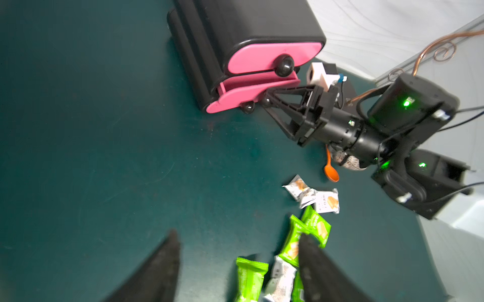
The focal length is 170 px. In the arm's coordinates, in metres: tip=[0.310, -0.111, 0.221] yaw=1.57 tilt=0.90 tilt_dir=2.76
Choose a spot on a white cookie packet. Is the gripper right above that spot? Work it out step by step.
White cookie packet: at (278, 288)
Spot straight below the gripper: (185, 223)
Error right in the picture ≈ 0.163 m
Error up in the picture ≈ -0.102 m
Picture right, in the arm's axes = (cos(yaw), sin(yaw)) = (cos(1.57), sin(1.57)) = (0.001, 1.000)
Picture up, in the arm's axes = (-sin(yaw), cos(yaw)) = (-1.000, 0.001)
Move = error right × picture right + error up × picture up = 0.163 × (0.001, 1.000) + (-0.102) × (-1.000, 0.001) = (0.102, 0.163) m
New position = tip + move = (0.310, -0.111) + (0.102, 0.163) = (0.412, 0.052) m
Length of the move = √(0.102² + 0.163²) = 0.192 m
Lined up (within 0.02 m)? 0.192 ≥ 0.02, so no
